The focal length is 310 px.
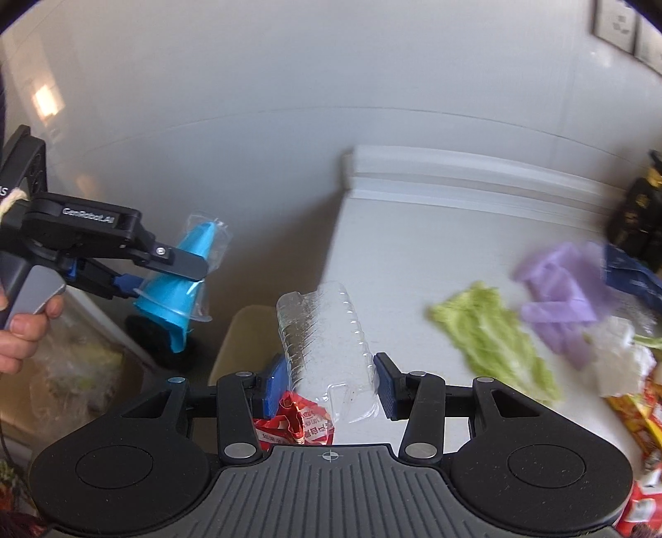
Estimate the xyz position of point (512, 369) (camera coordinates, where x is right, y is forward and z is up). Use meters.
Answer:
(0.151, 0.220, -0.070)

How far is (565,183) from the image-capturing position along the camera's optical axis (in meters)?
0.295

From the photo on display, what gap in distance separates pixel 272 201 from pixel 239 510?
441 mm

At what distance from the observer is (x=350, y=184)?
1.252ft

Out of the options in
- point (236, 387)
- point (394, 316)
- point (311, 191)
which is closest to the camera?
point (236, 387)

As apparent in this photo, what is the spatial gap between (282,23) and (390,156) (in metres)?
0.202

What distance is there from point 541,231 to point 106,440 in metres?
0.429

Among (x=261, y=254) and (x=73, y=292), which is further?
(x=73, y=292)

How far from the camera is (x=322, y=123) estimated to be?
33.2cm

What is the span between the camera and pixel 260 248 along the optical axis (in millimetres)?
528

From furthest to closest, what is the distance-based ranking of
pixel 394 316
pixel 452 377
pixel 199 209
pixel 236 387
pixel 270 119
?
pixel 199 209, pixel 270 119, pixel 394 316, pixel 452 377, pixel 236 387

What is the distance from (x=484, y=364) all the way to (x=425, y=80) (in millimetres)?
287

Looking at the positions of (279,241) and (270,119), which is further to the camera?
(279,241)

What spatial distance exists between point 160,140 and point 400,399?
0.481m

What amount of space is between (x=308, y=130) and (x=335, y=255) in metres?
0.162

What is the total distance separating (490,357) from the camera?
23.2cm

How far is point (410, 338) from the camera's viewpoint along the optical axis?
256 millimetres

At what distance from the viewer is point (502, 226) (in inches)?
12.93

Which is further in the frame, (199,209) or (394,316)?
(199,209)

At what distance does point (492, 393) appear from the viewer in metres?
0.080

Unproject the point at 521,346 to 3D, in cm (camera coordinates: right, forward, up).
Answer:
(16.7, 23.1, -5.3)

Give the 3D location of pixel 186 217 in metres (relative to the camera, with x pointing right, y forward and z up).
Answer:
(-0.263, 0.504, 0.124)

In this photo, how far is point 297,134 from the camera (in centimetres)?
35.0
